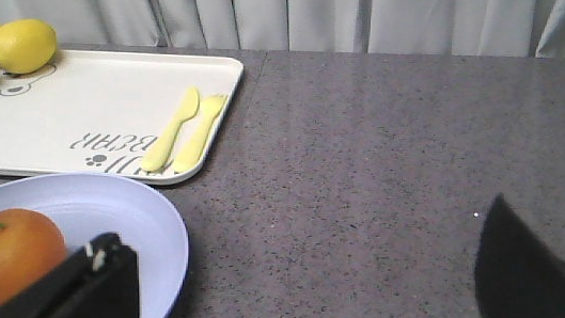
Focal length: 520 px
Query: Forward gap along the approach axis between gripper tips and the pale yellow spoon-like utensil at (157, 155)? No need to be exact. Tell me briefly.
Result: Approximately 373 millimeters.
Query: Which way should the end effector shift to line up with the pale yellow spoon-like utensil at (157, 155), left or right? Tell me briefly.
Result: Looks like left.
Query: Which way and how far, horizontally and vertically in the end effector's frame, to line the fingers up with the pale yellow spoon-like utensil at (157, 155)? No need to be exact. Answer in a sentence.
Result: It's 138 millimeters to the left and 141 millimeters down in the gripper's frame.
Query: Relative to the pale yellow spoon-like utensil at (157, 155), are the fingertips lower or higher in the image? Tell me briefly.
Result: In the image, the fingertips appear lower than the pale yellow spoon-like utensil at (157, 155).
